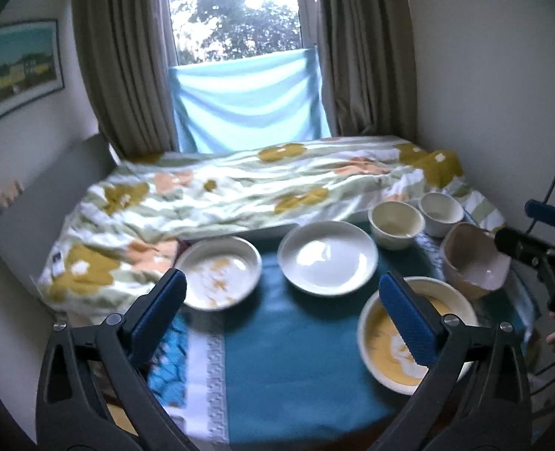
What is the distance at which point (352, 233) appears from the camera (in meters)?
0.45

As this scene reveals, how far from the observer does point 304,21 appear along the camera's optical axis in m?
1.02

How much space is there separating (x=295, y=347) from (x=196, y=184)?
2.994 ft

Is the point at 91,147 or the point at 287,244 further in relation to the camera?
the point at 91,147

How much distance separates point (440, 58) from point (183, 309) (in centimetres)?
158.9

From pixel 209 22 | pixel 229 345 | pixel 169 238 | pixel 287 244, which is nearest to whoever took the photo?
pixel 229 345

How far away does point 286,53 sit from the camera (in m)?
1.17

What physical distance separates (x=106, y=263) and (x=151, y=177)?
0.64 metres

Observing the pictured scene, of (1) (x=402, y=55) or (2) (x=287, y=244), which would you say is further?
(1) (x=402, y=55)

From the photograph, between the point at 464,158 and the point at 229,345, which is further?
the point at 464,158

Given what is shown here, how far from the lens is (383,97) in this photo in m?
1.20

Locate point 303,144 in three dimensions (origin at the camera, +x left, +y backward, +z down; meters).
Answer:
(-0.148, -1.245, -0.464)

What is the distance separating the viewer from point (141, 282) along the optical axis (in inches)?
24.98

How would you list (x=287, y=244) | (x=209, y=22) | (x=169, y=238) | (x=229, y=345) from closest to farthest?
(x=229, y=345) → (x=287, y=244) → (x=169, y=238) → (x=209, y=22)

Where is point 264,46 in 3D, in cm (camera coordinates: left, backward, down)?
(9.4, -114.0, -114.4)

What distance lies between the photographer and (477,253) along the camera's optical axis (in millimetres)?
337

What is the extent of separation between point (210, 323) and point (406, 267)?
1.217ft

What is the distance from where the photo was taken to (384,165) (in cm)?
102.4

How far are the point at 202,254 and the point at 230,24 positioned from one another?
1.44 meters

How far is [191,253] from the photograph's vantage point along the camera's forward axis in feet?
1.48

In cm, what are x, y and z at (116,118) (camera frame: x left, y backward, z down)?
(106.2, -109.2, -66.3)

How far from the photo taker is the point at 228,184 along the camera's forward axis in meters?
1.02

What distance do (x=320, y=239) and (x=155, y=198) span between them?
2.871ft
